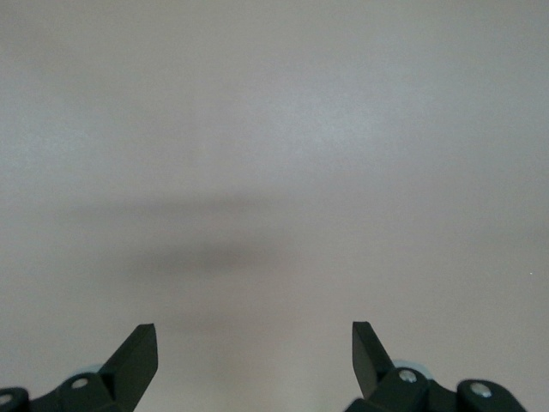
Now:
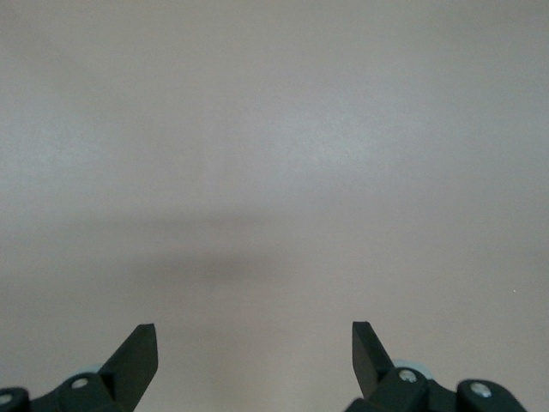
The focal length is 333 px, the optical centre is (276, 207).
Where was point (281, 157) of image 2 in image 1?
[281, 138]
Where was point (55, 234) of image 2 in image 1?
[44, 228]
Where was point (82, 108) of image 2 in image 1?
[65, 92]
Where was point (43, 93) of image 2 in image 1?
[21, 77]
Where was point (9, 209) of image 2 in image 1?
out of view
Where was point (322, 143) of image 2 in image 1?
[324, 122]
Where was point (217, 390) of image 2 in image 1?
[221, 384]
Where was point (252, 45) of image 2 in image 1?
[246, 16]
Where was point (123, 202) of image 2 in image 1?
[115, 192]
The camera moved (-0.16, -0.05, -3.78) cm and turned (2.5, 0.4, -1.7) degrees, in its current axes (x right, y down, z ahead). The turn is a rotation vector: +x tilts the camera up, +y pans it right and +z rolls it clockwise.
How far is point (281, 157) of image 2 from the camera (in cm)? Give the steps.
Same point in image 1: (281, 138)
Lens distortion: small
Without the rotation = (281, 138) rotated by (-2.5, -0.4, 1.7) degrees = (280, 153)
Shift in y = 153 - 157 = -4 px, too small to triangulate
Depth: about 59.4 cm
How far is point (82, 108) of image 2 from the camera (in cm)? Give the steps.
Same point in image 1: (65, 92)
Lens distortion: small
Without the rotation = (65, 92) rotated by (-2.5, -0.4, 1.7) degrees = (68, 101)
Shift in x = 68 - 82 = -14 px
Pixels from centre = 68 - 276 = -208 px
Depth = (focal length * move right - pixels from centre * move ahead) / shift = (333 * (-0.16) - (-208) * (-3.78)) / (-14) = (-53.28 - 786.24) / (-14) = -839.52 / (-14) = 60.0 cm
